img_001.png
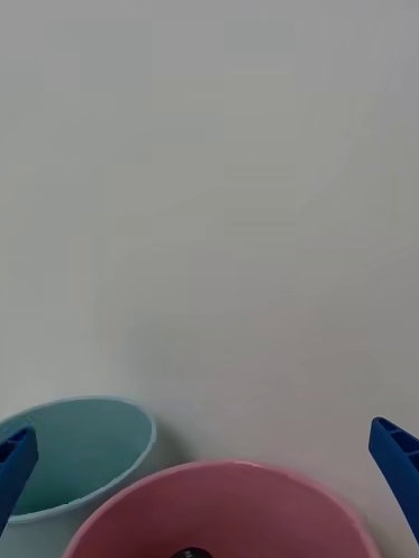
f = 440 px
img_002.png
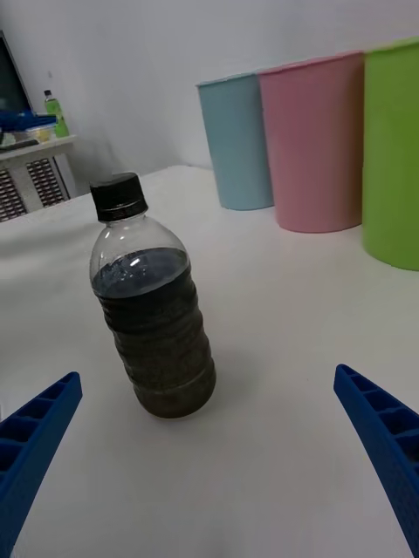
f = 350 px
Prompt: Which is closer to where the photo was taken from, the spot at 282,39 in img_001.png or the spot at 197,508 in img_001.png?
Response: The spot at 282,39 in img_001.png

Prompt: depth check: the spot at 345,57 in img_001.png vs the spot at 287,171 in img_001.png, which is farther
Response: The spot at 287,171 in img_001.png

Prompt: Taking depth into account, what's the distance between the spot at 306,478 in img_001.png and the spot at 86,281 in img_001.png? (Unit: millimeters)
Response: Approximately 270 millimetres

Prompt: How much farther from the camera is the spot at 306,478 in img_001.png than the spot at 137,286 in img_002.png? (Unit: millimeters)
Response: 59 millimetres

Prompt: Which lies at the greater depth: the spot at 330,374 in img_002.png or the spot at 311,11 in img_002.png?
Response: The spot at 311,11 in img_002.png

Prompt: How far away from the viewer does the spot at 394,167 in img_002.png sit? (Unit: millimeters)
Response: Approximately 352 millimetres

